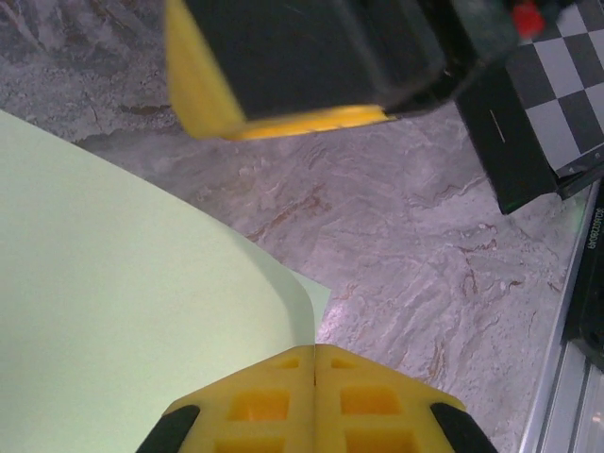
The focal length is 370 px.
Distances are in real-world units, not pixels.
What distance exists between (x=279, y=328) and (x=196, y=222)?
0.060 metres

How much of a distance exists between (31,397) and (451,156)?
0.247 metres

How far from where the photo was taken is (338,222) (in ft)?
0.639

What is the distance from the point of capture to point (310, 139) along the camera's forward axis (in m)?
0.197

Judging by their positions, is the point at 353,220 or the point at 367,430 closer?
the point at 367,430

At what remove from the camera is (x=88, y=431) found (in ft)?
0.429

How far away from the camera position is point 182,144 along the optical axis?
166mm

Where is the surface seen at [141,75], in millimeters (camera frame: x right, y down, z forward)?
(-74, -68, 164)

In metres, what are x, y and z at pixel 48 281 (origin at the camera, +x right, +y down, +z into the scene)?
(-0.094, 0.020, 0.134)

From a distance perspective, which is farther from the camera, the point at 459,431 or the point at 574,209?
the point at 574,209

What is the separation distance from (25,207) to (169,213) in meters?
0.050

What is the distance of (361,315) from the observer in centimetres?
19.0

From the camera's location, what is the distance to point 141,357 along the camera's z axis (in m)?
0.142

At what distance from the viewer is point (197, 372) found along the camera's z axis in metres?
0.149

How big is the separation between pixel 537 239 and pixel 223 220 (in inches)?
9.03

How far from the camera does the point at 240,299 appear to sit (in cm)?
16.1

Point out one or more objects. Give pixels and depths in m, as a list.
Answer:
- board (566, 66): 0.252 m
- paper (123, 283): 0.144 m

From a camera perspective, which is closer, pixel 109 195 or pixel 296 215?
pixel 109 195
